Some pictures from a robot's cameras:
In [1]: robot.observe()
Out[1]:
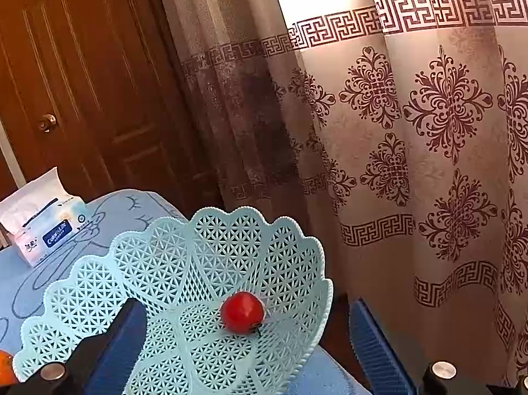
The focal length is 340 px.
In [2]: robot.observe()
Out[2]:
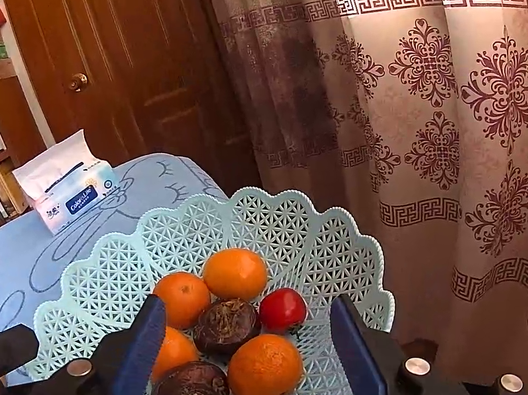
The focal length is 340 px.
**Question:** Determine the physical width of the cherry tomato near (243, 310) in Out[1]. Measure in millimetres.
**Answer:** ~31 millimeters.

